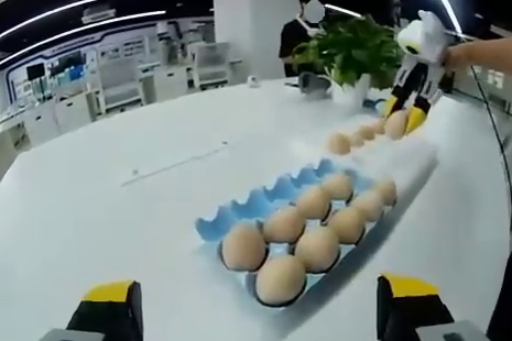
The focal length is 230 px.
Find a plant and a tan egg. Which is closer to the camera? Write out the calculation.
Plant: at (356, 47), depth ≈ 59.0 cm
Tan egg: at (285, 224), depth ≈ 22.9 cm
Compare the depths: 22.9 < 59.0
Closer: tan egg
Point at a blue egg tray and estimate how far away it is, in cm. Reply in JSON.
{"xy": [265, 199], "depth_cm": 29.6}
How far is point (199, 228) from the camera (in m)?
0.257
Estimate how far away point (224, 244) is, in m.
0.218
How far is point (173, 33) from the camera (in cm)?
468.4
